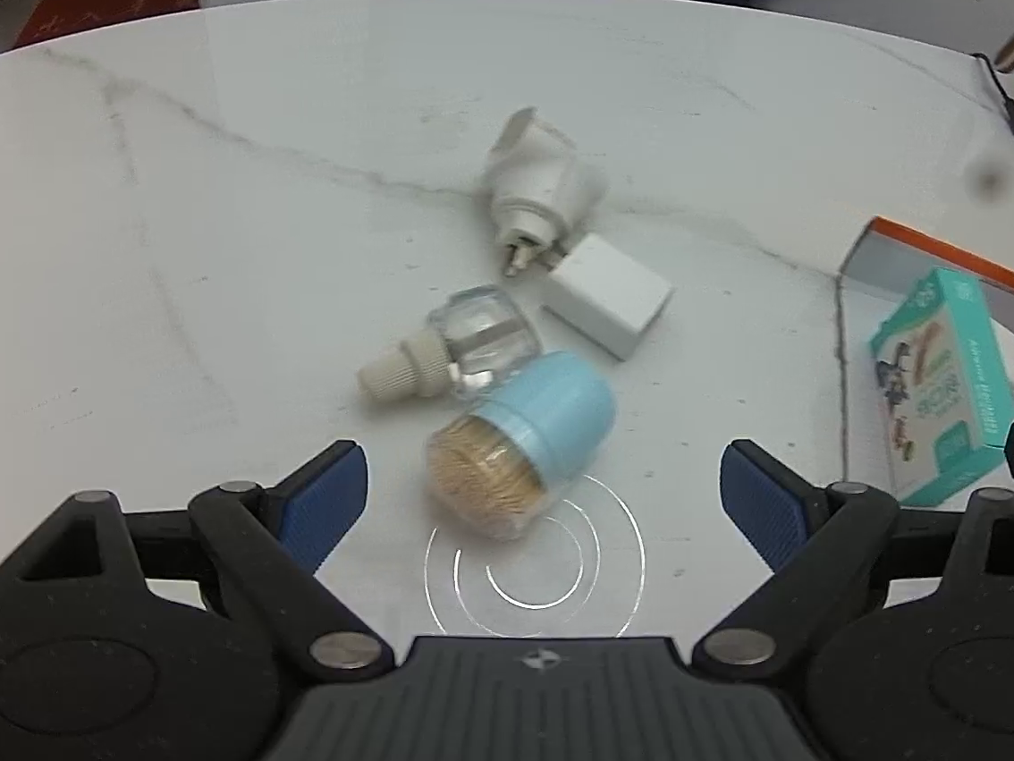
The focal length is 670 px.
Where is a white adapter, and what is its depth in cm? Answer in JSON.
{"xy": [541, 181], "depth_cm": 31.8}
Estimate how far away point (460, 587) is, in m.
0.24
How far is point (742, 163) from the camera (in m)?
0.42
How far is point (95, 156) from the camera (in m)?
0.34
